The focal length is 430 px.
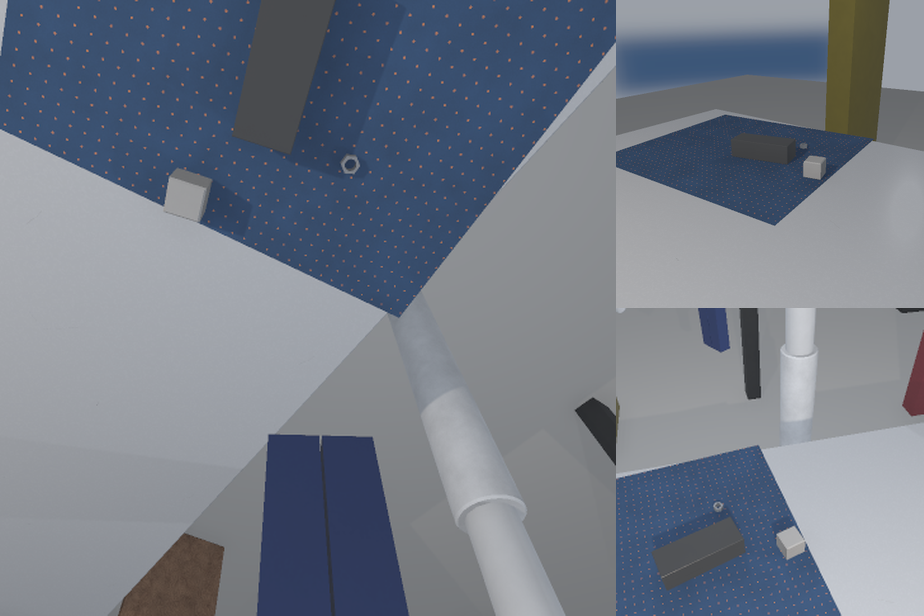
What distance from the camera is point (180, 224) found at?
363 millimetres

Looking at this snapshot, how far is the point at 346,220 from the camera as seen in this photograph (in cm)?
36.4

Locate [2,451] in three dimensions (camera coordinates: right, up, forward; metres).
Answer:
(-0.369, -0.173, 0.507)

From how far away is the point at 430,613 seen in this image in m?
2.28

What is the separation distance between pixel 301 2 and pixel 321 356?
294mm

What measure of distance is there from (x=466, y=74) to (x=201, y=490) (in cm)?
53.0

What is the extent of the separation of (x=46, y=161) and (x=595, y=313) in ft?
4.67

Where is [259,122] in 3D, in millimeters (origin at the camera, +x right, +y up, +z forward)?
(-33, 124, 291)

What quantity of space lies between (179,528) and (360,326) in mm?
412

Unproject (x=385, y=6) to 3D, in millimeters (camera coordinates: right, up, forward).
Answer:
(50, 196, 288)

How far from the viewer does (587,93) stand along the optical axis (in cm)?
31.9

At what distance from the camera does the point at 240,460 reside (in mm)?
522

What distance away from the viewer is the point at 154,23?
28.8cm

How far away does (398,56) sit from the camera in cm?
30.3

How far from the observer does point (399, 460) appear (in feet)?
5.34

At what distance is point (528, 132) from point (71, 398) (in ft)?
1.64

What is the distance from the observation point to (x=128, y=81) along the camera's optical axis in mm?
305
